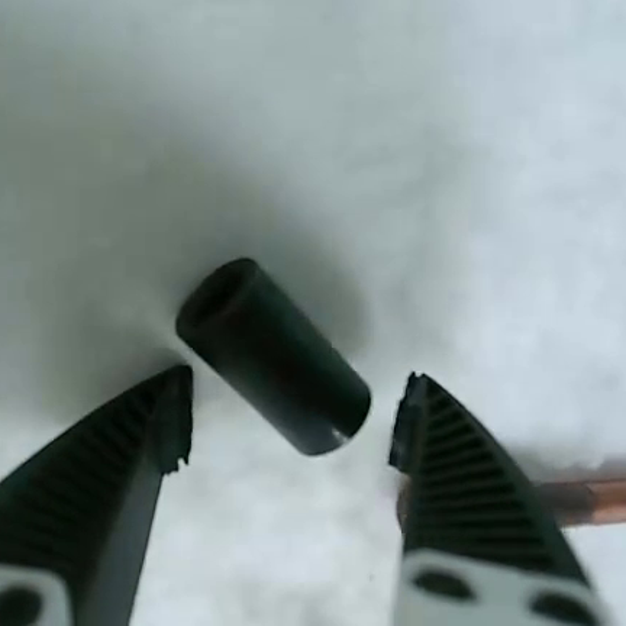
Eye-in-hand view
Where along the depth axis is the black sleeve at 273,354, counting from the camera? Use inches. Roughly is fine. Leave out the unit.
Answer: 5
